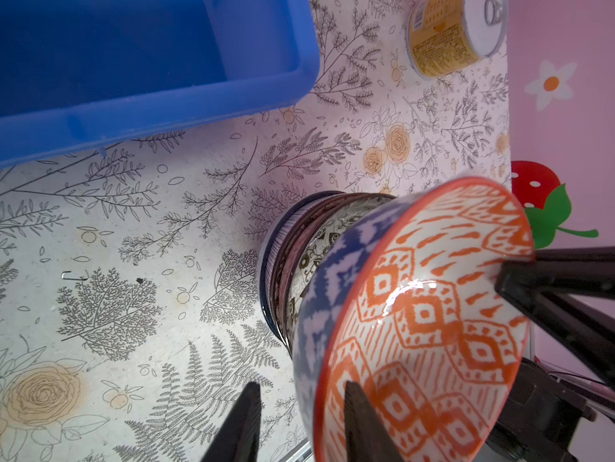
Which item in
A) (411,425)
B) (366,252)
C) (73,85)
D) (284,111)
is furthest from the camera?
(284,111)

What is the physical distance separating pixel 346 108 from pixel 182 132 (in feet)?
0.503

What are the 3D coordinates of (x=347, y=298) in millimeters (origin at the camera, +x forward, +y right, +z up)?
(69, 10, -16)

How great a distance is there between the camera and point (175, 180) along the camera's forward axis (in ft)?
0.658

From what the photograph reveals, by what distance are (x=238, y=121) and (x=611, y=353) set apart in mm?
243

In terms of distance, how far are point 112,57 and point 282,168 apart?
0.428 ft

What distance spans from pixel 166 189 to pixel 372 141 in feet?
0.668

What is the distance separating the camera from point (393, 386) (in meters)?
0.139

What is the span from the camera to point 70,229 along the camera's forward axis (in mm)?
173

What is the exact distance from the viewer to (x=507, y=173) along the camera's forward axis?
444 millimetres

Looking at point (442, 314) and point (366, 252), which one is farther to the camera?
point (442, 314)

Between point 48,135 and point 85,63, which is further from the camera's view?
point 85,63

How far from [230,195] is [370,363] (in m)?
0.155

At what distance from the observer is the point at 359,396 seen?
86 mm

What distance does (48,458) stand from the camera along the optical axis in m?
0.178

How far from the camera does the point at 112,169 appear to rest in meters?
0.181

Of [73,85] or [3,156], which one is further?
[73,85]

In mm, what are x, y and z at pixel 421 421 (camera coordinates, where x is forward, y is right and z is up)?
(128, 54, -85)

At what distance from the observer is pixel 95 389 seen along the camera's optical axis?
0.188m

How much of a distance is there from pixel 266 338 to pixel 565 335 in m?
0.209

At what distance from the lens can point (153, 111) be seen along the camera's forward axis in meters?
0.105

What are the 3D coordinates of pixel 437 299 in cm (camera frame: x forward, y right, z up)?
(14.6, 7.0, -3.4)

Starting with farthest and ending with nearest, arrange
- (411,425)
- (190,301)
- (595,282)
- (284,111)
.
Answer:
(284,111), (190,301), (411,425), (595,282)
